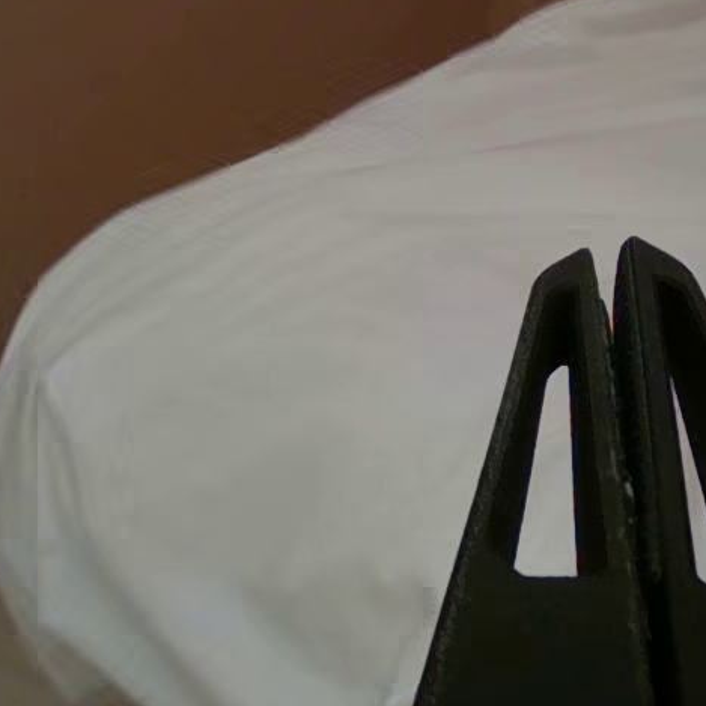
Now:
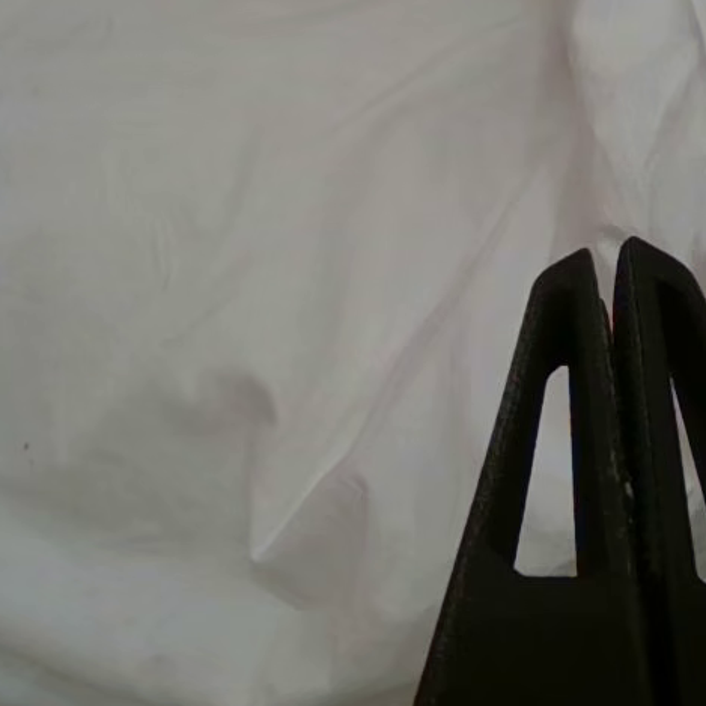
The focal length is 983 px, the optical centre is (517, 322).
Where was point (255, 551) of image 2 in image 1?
[388, 702]
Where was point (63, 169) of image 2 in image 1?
[361, 393]
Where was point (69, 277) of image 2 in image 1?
[340, 469]
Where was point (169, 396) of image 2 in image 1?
[373, 575]
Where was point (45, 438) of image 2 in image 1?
[286, 568]
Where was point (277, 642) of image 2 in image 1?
out of view
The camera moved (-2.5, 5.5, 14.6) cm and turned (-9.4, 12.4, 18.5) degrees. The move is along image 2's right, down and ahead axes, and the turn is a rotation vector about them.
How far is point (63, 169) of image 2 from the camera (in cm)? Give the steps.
Same point in image 1: (361, 393)
Lens distortion: small
Corrected for the turn = (361, 393) rotated by (9.4, -12.4, -18.5) degrees = (142, 317)
Parallax in y = 317 - 169 = 148 px
Pixels from centre = 317 - 322 = -5 px
Depth = (focal length · move down - pixels from centre · move ahead) / parallax = (983 · 5.5 - (-5) · 14.6) / 148 = (5406.5 - (-73)) / 148 = 5479.5 / 148 = 37.0 cm
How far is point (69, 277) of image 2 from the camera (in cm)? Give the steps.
Same point in image 1: (340, 469)
Lens distortion: small
Corrected for the turn = (340, 469) rotated by (9.4, -12.4, -18.5) degrees = (150, 398)
Parallax in y = 398 - 277 = 121 px
Pixels from centre = 398 - 322 = 76 px
Depth = (focal length · move down - pixels from centre · move ahead) / parallax = (983 · 5.5 - 76 · 14.6) / 121 = (5406.5 - 1109.6) / 121 = 4296.9 / 121 = 35.5 cm
